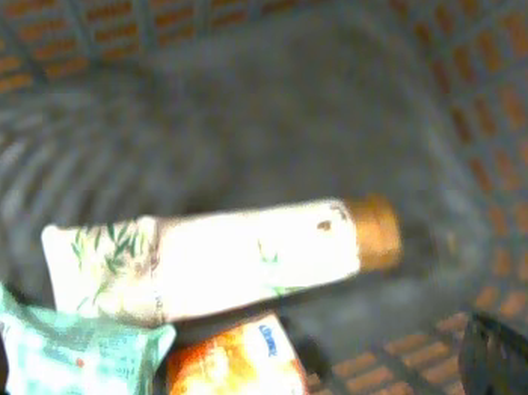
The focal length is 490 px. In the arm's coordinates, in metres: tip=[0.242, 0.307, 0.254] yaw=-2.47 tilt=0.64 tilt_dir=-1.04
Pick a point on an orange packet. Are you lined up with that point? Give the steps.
Orange packet: pixel (237, 374)
Going straight down, the gripper lands at: (199, 288)
Error right in the picture ≈ 0.022 m
Error up in the picture ≈ -0.047 m
Picture right, in the arm's axes = (cos(yaw), sin(yaw)) = (cos(-2.47), sin(-2.47)) = (-0.783, -0.622)
Picture up, in the arm's axes = (-sin(yaw), cos(yaw)) = (0.622, -0.783)
Move = error right * picture right + error up * picture up = 0.022 * (-0.783, -0.622) + (-0.047) * (0.622, -0.783) = (-0.046, 0.023) m
New position = tip + move = (0.242, 0.307) + (-0.046, 0.023) = (0.196, 0.330) m
Distance to move = sqrt((-0.046)^2 + 0.023^2) = 0.051 m
Lined up (within 0.02 m)? 0.051 >= 0.02, so no
